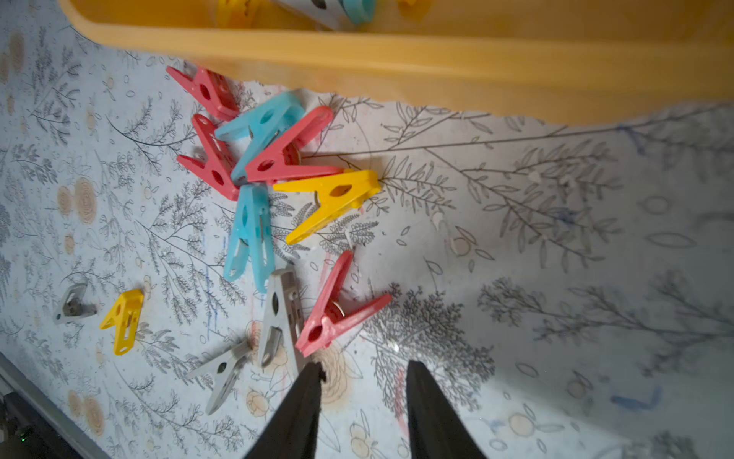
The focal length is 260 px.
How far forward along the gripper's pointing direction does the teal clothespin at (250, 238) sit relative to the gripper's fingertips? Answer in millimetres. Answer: 63 mm
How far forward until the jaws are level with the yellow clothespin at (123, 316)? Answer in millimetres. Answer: 88 mm
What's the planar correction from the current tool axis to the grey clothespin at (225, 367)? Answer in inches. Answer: left by 3.6 in, down by 2.4 in
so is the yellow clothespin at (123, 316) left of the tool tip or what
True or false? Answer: true
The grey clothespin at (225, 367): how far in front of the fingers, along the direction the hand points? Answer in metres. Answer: 0.049 m
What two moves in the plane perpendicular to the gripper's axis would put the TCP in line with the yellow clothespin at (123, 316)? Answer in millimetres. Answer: left by 190 mm, down by 60 mm
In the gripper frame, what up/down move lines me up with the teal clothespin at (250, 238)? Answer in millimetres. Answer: up by 20 mm
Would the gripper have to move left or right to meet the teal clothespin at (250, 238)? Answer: left
